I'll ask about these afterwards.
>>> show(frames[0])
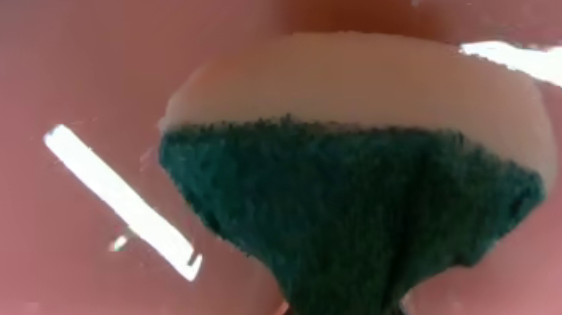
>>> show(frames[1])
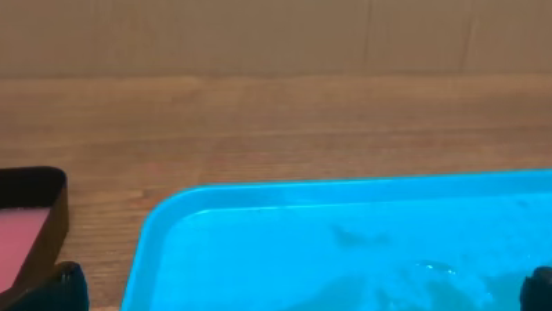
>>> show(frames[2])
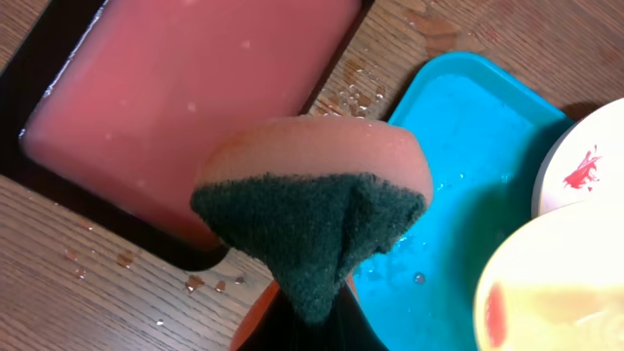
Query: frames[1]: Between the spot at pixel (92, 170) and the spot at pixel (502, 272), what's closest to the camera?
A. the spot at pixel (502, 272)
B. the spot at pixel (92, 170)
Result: A.
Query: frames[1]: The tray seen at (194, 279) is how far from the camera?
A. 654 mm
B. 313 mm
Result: B.
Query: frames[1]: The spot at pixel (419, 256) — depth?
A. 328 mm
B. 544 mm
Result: A.
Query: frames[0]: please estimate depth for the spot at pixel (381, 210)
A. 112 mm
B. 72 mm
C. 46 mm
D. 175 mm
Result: B.
